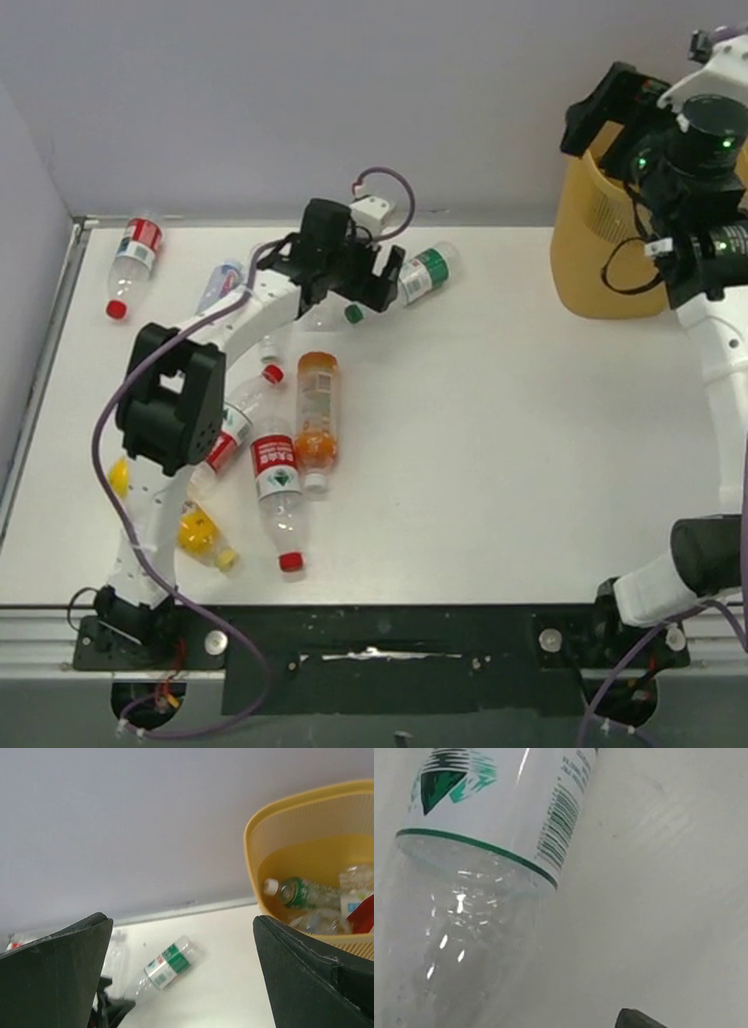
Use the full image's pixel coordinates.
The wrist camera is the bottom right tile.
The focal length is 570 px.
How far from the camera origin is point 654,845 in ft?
0.868

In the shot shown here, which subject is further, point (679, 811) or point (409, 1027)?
point (679, 811)

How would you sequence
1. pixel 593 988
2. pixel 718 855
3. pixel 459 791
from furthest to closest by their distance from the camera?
pixel 718 855 → pixel 593 988 → pixel 459 791

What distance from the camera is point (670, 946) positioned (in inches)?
10.12

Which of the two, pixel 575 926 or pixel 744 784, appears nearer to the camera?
pixel 575 926

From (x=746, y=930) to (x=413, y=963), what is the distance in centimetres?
15.3

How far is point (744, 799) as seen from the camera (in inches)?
10.92

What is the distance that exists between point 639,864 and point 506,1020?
0.299ft

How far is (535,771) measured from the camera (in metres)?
0.193

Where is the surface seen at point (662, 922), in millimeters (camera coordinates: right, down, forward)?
(44, 16, 258)

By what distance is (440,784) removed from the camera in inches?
7.51

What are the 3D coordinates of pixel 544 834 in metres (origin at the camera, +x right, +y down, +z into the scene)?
(-0.006, -0.018, 0.195)

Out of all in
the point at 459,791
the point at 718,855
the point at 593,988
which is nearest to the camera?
the point at 459,791

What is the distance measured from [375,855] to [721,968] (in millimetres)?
160

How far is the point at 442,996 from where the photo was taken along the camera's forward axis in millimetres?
193

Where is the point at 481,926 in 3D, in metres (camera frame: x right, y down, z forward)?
(-0.028, 0.014, 0.195)

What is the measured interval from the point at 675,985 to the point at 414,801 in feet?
0.450

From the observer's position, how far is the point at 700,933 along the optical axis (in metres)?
0.261

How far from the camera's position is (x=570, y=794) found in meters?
0.204

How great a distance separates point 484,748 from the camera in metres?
0.191

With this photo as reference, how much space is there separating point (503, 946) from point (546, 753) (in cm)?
6.7

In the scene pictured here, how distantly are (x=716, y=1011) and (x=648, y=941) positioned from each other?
0.043 metres
